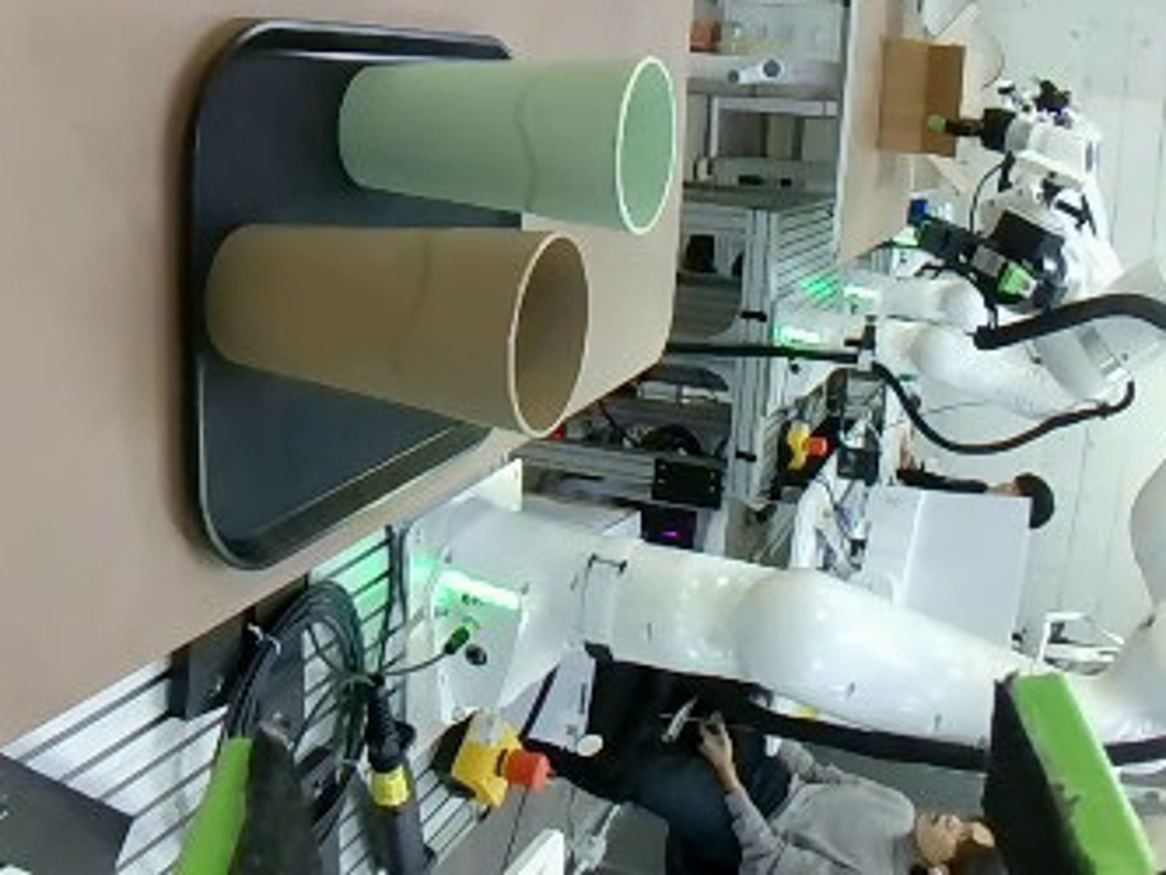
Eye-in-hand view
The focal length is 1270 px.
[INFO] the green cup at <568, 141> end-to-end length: 172 millimetres
